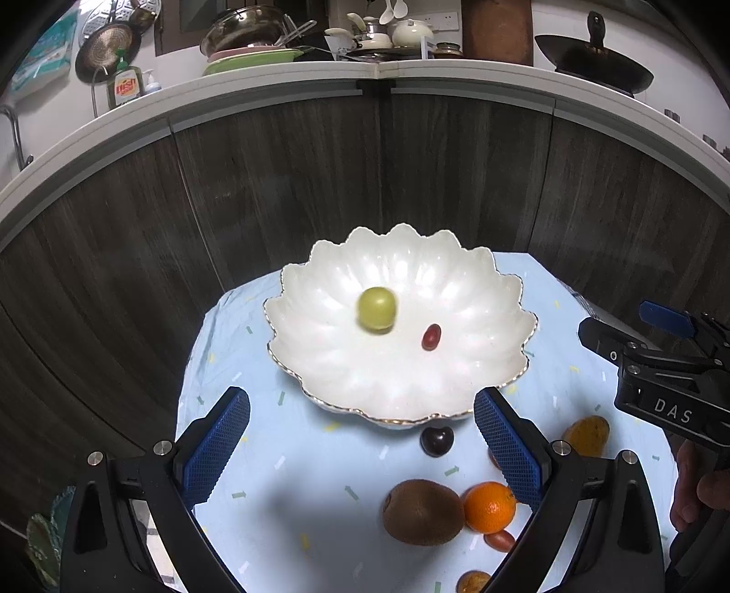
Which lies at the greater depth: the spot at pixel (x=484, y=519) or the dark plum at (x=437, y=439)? the dark plum at (x=437, y=439)
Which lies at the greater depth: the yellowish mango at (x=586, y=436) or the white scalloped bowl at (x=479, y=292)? the white scalloped bowl
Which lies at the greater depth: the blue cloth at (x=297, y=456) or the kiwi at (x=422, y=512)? the blue cloth
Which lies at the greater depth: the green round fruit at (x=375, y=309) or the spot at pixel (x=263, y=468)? the green round fruit at (x=375, y=309)
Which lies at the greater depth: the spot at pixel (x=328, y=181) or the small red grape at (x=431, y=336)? the spot at pixel (x=328, y=181)
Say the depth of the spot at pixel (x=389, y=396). approximately 26.4 cm
